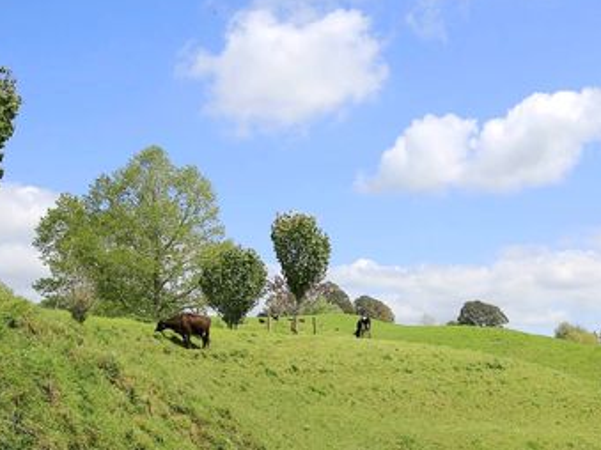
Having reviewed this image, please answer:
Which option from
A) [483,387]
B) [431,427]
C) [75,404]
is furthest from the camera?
[483,387]

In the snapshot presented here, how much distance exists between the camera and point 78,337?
57.8ft

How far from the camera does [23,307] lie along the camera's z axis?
16.2m

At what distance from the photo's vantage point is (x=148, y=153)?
6897 centimetres

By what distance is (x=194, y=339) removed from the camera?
36.8 meters

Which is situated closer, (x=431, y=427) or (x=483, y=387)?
(x=431, y=427)

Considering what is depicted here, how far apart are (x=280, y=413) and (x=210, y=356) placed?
27.8 ft

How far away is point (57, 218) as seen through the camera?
222 ft

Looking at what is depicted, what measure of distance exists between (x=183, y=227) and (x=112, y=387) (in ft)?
172

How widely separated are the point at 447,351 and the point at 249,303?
1918 centimetres

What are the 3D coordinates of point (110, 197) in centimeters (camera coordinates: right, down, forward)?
(-1785, -250, 6792)

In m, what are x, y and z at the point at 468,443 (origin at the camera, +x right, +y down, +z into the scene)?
(7.16, 9.31, 29.36)

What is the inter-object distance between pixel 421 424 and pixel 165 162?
4408cm

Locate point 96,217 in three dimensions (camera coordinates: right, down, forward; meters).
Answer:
(-19.03, -0.65, 67.27)

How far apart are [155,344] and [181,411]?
601 inches

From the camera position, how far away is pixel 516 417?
37.9 meters

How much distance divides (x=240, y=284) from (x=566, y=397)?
27.8 meters

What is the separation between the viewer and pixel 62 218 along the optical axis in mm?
67806

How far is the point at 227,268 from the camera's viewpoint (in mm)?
59503

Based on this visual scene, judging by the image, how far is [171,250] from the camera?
67.4 metres

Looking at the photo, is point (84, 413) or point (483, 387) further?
point (483, 387)

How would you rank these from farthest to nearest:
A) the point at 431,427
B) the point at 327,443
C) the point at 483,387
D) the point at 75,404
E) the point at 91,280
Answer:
the point at 91,280
the point at 483,387
the point at 431,427
the point at 327,443
the point at 75,404

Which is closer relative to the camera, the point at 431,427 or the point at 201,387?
the point at 201,387
